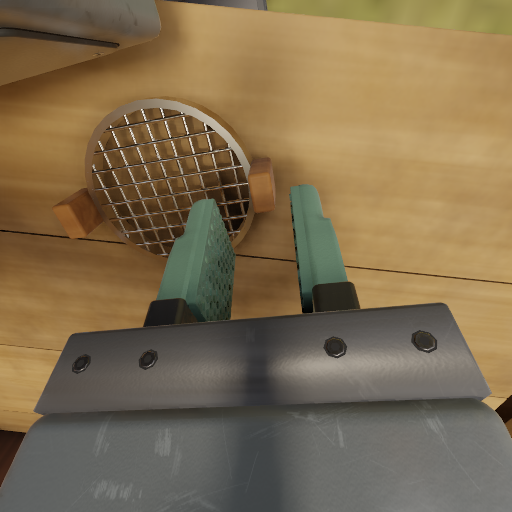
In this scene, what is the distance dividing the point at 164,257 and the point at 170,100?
0.333 feet

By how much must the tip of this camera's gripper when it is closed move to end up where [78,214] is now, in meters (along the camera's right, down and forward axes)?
(-0.107, -0.011, 0.038)

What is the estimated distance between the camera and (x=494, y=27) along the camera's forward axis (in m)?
0.74

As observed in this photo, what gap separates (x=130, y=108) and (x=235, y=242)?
9.7 centimetres

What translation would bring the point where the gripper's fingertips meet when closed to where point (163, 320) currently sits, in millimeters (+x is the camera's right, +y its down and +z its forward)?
(-28, 32, -51)

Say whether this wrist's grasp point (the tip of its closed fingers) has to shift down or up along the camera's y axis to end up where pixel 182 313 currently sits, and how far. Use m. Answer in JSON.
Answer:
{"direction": "down", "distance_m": 0.031}

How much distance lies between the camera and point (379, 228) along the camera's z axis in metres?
0.20

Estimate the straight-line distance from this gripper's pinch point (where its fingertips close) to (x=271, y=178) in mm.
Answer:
35

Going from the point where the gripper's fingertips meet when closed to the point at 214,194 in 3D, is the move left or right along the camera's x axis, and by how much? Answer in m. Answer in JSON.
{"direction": "left", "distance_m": 0.030}

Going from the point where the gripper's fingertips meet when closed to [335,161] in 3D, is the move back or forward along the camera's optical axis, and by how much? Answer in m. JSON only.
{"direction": "forward", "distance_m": 0.043}

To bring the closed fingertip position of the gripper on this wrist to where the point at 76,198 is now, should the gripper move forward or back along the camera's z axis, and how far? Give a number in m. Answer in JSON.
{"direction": "forward", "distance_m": 0.039}

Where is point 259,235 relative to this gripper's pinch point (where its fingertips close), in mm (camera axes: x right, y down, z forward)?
(1, -1, 75)

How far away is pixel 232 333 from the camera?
6.7 cm

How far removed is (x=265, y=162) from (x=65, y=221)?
0.401 feet

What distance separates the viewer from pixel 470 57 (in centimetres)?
14.1

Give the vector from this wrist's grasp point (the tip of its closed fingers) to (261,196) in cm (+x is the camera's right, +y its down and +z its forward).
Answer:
(0.1, -1.8, 2.0)

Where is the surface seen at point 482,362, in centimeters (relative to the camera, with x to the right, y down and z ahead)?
(21.3, 10.0, 26.7)

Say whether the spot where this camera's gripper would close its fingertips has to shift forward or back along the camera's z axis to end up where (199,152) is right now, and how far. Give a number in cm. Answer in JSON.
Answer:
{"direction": "forward", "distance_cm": 3.1}

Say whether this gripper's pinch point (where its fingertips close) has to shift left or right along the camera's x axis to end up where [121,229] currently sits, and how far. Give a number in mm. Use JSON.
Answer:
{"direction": "left", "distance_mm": 95}

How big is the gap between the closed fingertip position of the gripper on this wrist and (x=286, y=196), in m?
0.07
